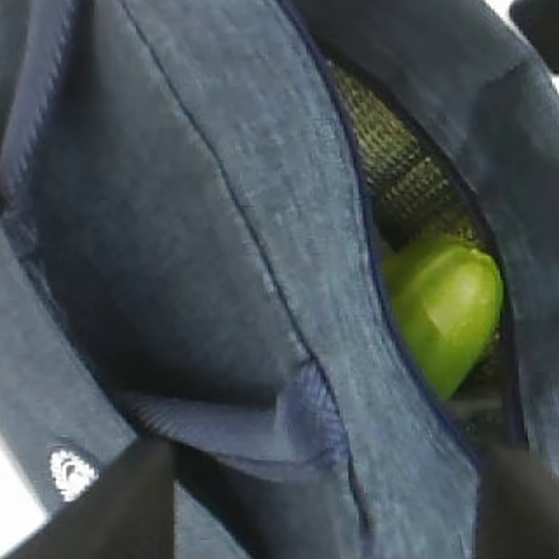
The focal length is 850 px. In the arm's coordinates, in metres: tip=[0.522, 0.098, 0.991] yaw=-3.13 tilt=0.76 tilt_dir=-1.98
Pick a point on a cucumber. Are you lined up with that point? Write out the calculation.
Cucumber: pixel (450, 310)
Where the gripper would land, going straight down: (196, 497)
Error right in the picture ~ 0.061 m
Error up in the picture ~ 0.045 m
Picture right, in the arm's axes = (cos(yaw), sin(yaw)) = (cos(-3.13), sin(-3.13)) = (-1.000, -0.012)
Picture up, in the arm's axes = (-sin(yaw), cos(yaw)) = (0.012, -1.000)
Move = error right * picture right + error up * picture up = 0.061 * (-1.000, -0.012) + 0.045 * (0.012, -1.000) = (-0.060, -0.046) m
Goal = tip + move = (0.522, 0.098) + (-0.060, -0.046) = (0.462, 0.052) m
Length of the move = sqrt((-0.060)**2 + (-0.046)**2) = 0.076 m
Lined up (within 0.02 m)? 0.076 >= 0.02, so no
